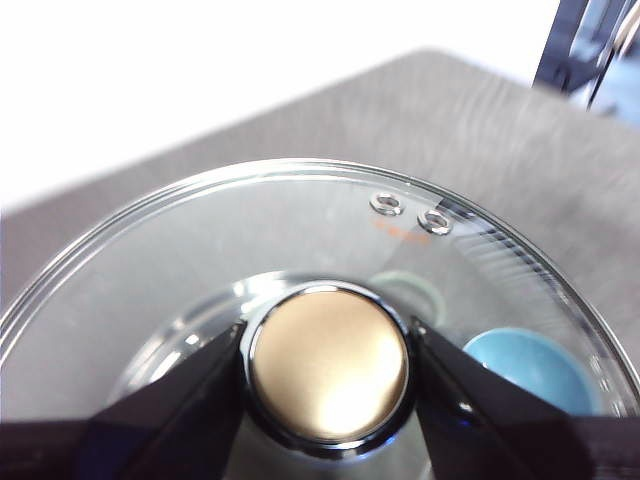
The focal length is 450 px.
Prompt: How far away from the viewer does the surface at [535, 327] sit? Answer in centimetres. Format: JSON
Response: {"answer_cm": 16.5}

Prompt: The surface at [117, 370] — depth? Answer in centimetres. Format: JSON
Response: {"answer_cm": 16.3}

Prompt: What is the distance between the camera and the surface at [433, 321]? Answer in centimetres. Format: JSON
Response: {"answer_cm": 18.8}

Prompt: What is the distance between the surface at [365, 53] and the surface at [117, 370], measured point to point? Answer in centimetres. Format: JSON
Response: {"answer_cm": 89.1}

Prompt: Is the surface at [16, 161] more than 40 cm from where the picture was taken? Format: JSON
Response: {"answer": true}

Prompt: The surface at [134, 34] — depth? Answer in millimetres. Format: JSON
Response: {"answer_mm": 591}

